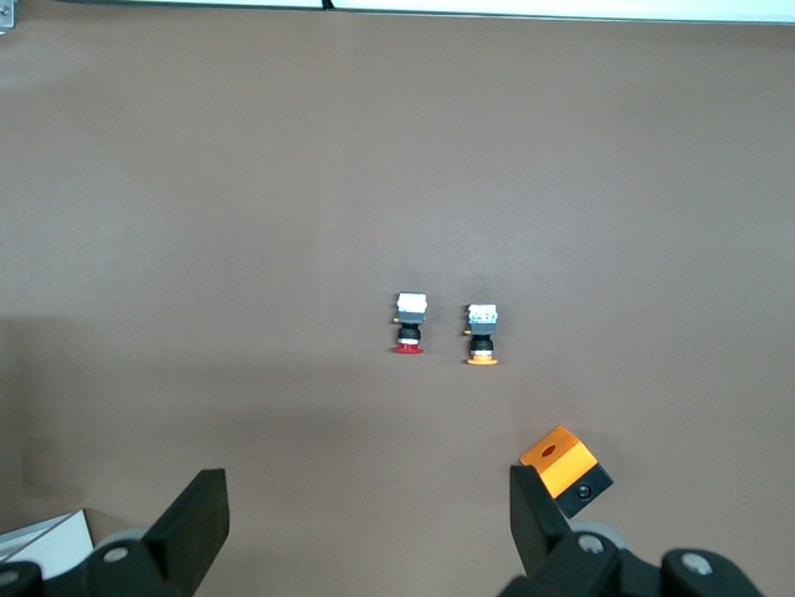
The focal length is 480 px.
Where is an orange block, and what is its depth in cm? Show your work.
Position in the image: (562, 459)
Edges: (541, 440), (576, 481)
Span in pixels = √((576 - 541)² + (481 - 440)²) = 54 px
True span ≈ 7.0 cm
Distance = focal length · true span / span in pixels = 480 · 7.0 / 54 = 62.2 cm
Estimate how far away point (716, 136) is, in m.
0.631
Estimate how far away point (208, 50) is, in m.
0.630
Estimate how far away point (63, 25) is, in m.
0.630
